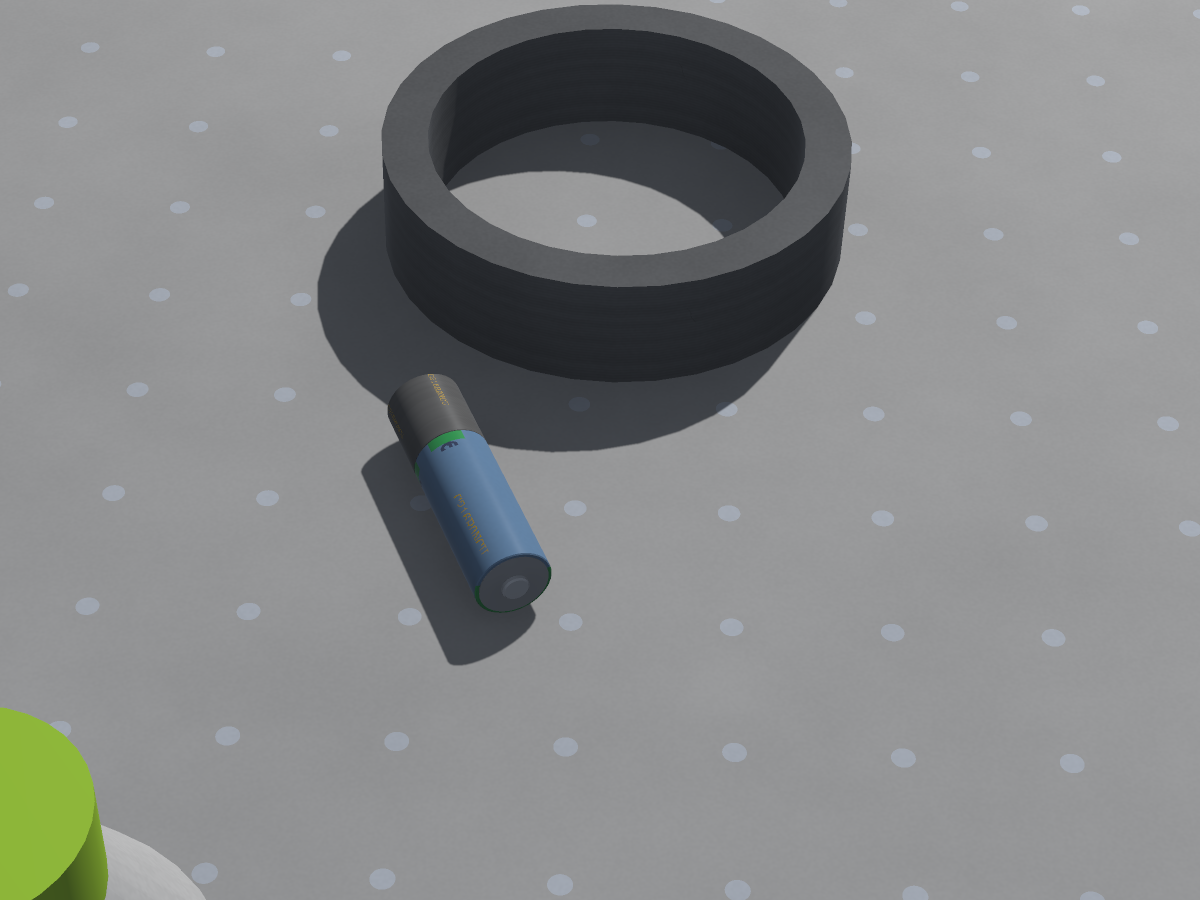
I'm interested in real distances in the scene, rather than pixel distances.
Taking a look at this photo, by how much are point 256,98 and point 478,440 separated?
0.13 meters

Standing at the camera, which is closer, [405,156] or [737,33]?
[405,156]

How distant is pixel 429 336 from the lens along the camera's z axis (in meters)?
0.49

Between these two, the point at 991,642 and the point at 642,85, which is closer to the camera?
the point at 991,642

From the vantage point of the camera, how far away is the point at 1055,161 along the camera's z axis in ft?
1.77

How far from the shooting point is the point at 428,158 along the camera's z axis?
1.621ft

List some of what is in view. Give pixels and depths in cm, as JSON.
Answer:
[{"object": "battery", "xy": [469, 494], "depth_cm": 44.0}]

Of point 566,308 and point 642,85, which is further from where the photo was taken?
point 642,85

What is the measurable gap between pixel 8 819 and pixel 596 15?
30.7 cm

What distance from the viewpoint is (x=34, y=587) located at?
1.445ft

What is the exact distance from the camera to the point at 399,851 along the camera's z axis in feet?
1.31

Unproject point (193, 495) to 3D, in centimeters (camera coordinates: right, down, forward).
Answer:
(-7.5, 0.8, 45.8)

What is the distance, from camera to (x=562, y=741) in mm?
418

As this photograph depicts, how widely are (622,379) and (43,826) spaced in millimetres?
237

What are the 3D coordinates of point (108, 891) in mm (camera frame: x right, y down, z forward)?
(-54, 49, 274)

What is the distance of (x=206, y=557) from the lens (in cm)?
44.7

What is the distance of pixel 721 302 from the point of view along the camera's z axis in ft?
1.56

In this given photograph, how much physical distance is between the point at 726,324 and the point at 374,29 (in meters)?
0.14
